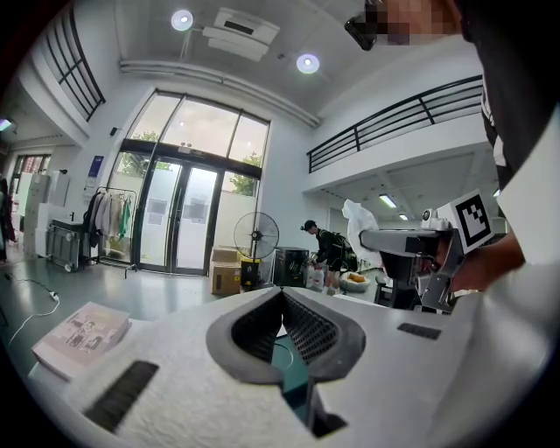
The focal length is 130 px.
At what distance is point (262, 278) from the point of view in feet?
9.149

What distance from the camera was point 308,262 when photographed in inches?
109.22

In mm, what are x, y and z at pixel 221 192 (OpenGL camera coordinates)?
(-1353, 704, -2886)

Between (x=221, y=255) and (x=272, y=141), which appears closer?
(x=221, y=255)

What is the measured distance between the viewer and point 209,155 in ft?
8.714

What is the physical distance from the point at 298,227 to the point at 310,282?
1.457 m

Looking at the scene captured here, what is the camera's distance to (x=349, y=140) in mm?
2596

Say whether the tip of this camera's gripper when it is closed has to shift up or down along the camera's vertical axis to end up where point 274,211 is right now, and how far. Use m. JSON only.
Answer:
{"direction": "up", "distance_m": 0.326}

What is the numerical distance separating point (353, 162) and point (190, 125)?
384.9 cm

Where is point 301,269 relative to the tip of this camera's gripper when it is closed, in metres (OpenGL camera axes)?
(0.443, -0.938, -2.575)

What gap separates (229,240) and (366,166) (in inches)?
126.99

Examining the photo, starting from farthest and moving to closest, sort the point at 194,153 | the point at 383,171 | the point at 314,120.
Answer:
the point at 314,120
the point at 194,153
the point at 383,171

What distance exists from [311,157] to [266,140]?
1.462 m

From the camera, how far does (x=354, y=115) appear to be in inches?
97.25

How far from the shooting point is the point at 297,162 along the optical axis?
3678mm

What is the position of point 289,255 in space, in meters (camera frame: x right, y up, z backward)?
(0.178, -0.643, -2.536)

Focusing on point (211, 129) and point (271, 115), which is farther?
point (271, 115)

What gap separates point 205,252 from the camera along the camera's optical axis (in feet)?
8.659

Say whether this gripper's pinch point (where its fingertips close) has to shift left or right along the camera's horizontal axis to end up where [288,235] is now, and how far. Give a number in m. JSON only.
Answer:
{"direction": "right", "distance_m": 0.208}

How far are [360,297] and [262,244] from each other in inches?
100.97

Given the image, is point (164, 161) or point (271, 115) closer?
point (164, 161)

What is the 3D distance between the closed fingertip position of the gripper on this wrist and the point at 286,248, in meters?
2.538

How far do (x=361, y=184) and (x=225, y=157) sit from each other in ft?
11.535

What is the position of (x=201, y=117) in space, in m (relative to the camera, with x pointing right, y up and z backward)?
(-2.010, 2.690, -2.563)

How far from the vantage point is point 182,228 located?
2.422m

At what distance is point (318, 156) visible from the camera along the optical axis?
3583 millimetres

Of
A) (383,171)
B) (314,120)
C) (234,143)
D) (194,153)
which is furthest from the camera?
(314,120)
